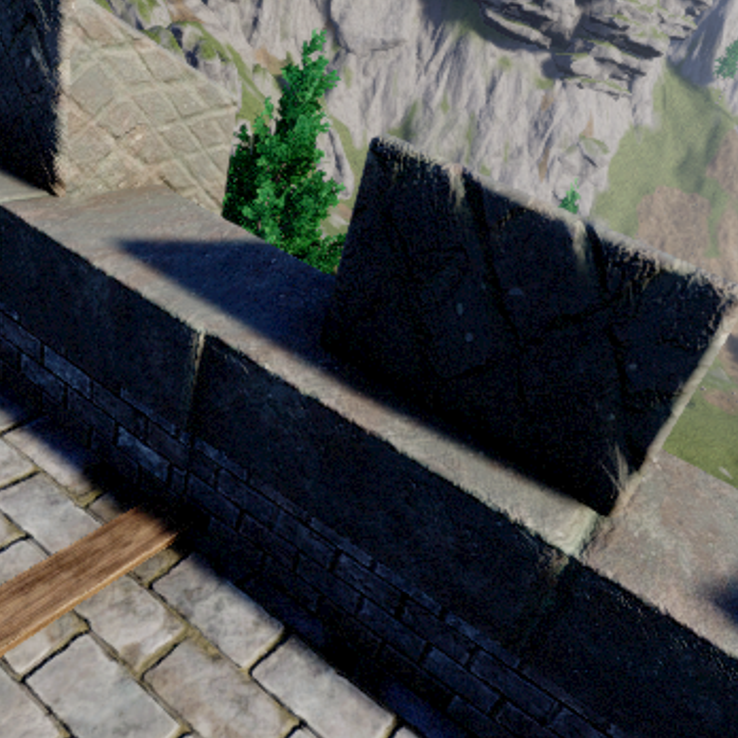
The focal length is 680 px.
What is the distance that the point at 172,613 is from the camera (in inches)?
114

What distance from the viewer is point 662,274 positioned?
204cm

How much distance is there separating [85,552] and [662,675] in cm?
228

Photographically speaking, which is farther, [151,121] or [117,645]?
[151,121]

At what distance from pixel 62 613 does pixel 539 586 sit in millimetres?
1853

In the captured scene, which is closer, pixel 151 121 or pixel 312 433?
pixel 312 433

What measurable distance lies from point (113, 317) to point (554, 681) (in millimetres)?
2306

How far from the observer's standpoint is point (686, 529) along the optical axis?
8.15ft

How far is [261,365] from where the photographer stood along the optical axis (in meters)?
2.68

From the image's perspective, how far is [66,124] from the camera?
3235 millimetres

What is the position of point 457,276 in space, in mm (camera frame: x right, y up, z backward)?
(318, 335, -2416)

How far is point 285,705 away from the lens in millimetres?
2702

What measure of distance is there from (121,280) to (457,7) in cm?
8496

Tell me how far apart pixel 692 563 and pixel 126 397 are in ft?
8.05

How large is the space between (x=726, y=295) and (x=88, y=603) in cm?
262

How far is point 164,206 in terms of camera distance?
3658mm

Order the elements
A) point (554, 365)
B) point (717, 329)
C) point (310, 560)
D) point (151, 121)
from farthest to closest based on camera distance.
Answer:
1. point (151, 121)
2. point (310, 560)
3. point (554, 365)
4. point (717, 329)

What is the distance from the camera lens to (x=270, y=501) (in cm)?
292

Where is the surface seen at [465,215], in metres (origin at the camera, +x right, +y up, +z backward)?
(0.34, 0.53, -2.32)

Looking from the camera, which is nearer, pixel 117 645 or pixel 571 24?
pixel 117 645

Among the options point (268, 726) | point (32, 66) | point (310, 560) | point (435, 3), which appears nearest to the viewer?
point (268, 726)

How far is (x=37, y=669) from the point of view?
8.37 ft

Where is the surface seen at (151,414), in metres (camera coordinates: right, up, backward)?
(-0.99, -0.20, -3.13)
